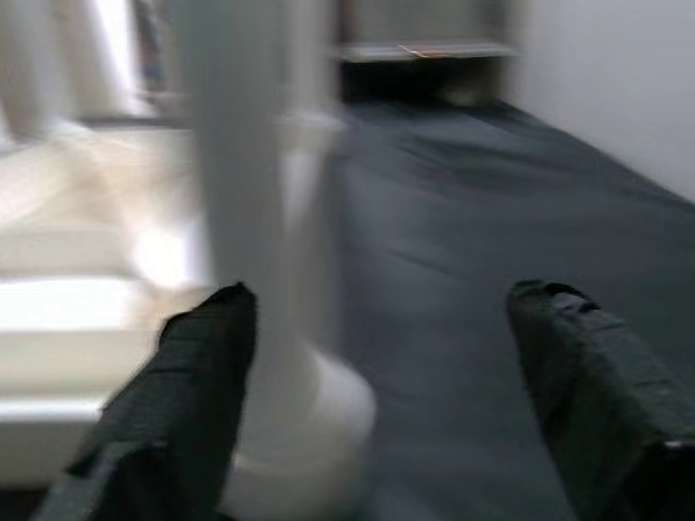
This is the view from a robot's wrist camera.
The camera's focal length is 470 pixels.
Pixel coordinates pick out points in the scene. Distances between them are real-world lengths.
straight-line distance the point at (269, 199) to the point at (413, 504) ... 12.7 cm.
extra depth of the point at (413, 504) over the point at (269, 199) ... 6.1 cm.
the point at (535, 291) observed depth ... 9.4 cm.
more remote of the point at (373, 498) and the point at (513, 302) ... The point at (373, 498).
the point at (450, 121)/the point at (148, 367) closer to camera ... The point at (148, 367).
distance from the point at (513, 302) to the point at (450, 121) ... 81.9 cm.
